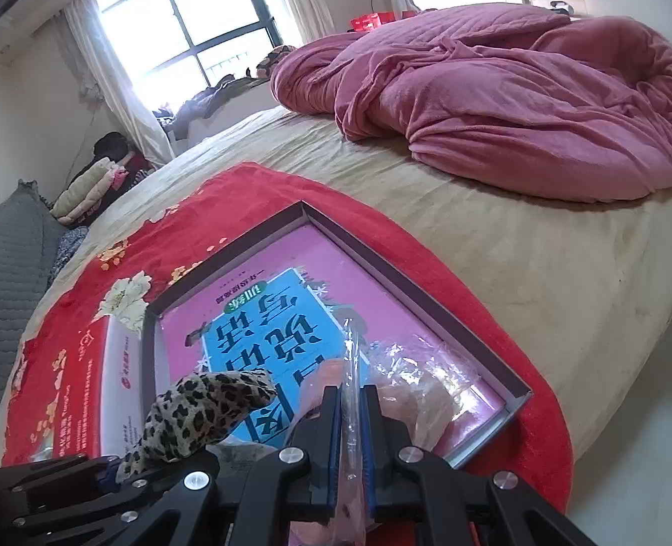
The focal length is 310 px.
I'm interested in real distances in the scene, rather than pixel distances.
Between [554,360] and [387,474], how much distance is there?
16.0cm

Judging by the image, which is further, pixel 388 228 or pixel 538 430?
pixel 388 228

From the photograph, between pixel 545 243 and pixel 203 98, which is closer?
pixel 545 243

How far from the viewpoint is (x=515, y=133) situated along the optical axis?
10.34 inches

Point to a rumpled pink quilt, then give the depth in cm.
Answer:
(504,101), 27.3 cm

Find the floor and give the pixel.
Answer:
[654,441]

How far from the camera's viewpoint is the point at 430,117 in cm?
33.7

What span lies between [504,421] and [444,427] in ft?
0.099

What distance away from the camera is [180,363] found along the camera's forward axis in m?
0.262

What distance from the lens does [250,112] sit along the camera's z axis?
2.565m

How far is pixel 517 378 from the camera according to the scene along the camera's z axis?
0.125 meters

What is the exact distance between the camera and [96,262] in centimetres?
56.0

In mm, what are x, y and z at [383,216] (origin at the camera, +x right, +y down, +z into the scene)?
(47, -57, 300)

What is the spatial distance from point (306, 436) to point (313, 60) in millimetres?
1030

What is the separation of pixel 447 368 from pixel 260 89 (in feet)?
10.059

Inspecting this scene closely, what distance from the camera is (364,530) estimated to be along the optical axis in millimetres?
83

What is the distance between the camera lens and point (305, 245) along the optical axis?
1.061 ft

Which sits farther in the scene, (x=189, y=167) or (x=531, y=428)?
(x=189, y=167)

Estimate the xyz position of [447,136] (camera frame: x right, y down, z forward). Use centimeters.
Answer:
(12.9, -16.8, 32.5)

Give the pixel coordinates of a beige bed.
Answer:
[529,246]

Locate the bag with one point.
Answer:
[354, 416]
